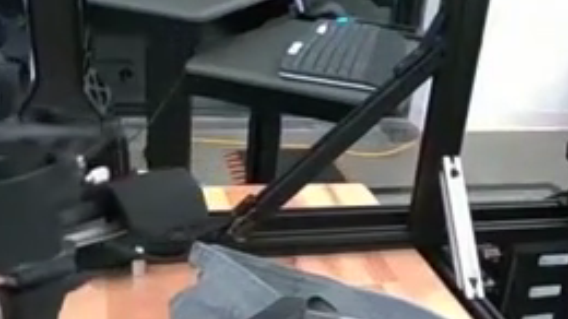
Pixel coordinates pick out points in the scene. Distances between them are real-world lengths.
The direct distance between point (322, 223) and point (418, 182) works out to 117 millimeters.
The camera is separated from point (280, 254) by 751 millimeters.
Measured from the camera, point (127, 254) is 709 millimeters away.
Comparing point (280, 92) and point (490, 143), the more distant object is point (490, 143).
